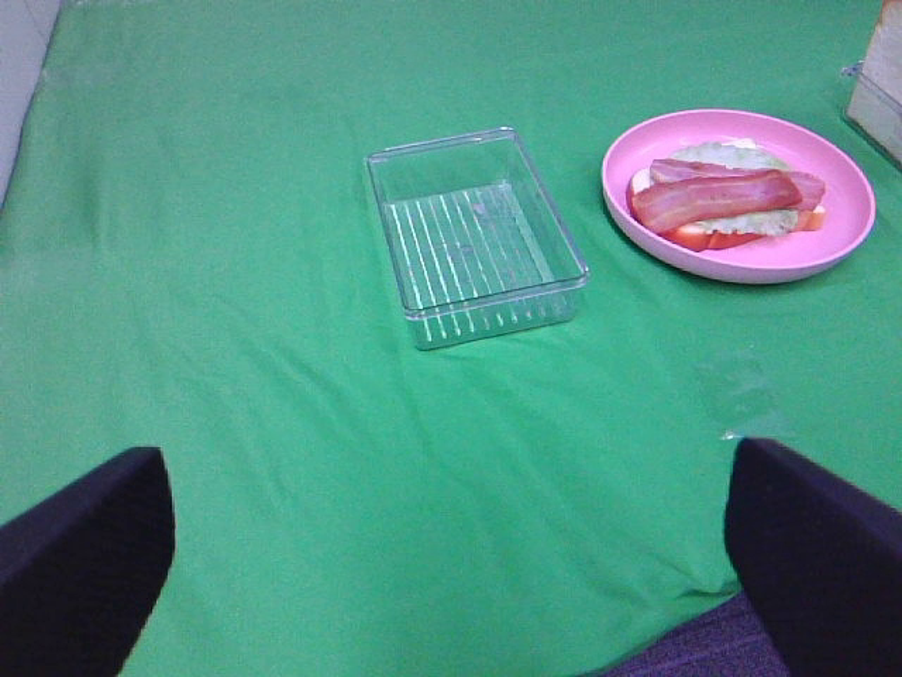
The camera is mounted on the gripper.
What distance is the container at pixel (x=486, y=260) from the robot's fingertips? around 44.8 centimetres
